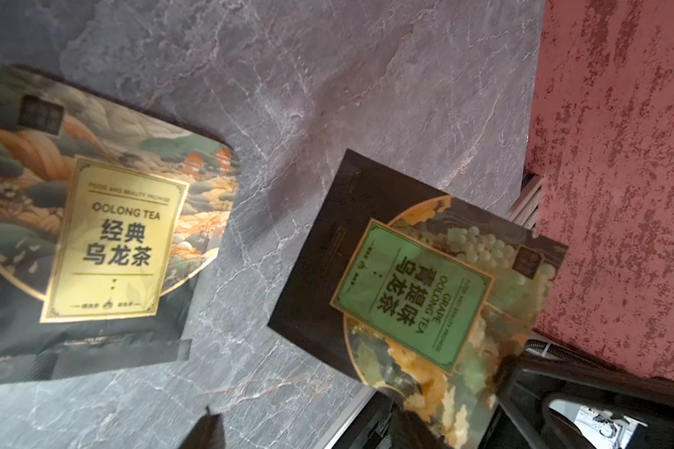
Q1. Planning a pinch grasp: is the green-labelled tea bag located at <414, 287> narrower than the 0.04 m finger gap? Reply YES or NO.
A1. NO

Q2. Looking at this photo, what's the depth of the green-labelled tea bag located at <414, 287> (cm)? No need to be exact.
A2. About 13 cm

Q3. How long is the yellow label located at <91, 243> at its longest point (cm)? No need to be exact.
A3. About 5 cm

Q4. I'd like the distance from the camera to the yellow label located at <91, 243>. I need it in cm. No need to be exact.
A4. About 12 cm

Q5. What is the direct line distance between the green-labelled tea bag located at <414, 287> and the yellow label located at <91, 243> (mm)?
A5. About 113 mm

